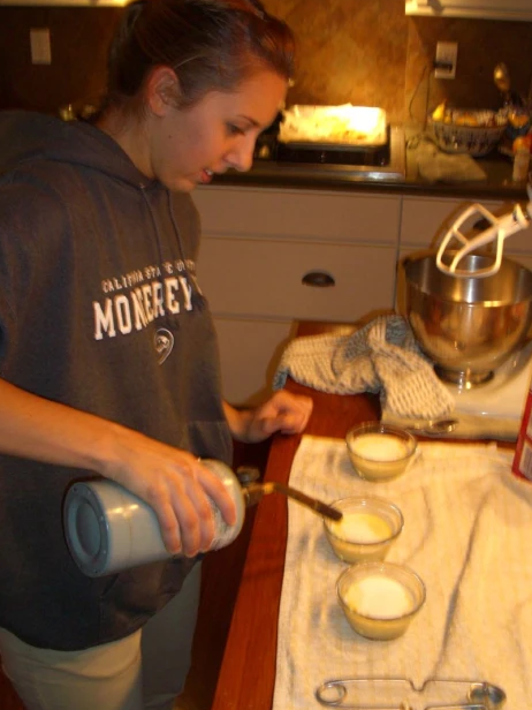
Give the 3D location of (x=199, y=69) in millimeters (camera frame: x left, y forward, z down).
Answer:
(78, 998, -335)

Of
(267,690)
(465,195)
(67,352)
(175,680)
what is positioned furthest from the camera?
(465,195)

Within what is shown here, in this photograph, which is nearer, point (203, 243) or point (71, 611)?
point (71, 611)

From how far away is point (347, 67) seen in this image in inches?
117

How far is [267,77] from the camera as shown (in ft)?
3.41

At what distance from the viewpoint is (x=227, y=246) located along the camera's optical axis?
2.67m

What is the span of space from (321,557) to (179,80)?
22.9 inches

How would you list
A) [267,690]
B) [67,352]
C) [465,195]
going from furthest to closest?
[465,195] > [67,352] > [267,690]

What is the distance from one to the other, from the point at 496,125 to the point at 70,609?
7.08 ft

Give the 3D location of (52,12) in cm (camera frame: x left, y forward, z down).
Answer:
(76, 301, -122)

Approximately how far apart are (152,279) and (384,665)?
544 mm

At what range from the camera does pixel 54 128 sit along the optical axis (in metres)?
1.02

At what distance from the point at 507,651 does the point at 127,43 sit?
2.71ft

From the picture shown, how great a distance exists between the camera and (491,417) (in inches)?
50.8

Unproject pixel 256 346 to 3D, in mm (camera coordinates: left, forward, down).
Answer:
(33, 2826, -29)

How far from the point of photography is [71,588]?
42.2 inches

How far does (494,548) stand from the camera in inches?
39.3

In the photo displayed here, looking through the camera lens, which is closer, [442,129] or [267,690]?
[267,690]

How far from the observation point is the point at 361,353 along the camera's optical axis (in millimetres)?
1420

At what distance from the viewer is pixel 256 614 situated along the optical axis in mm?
891

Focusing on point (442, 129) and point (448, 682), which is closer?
point (448, 682)

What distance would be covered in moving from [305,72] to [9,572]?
2.38 m

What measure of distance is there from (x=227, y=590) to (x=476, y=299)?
3.56ft
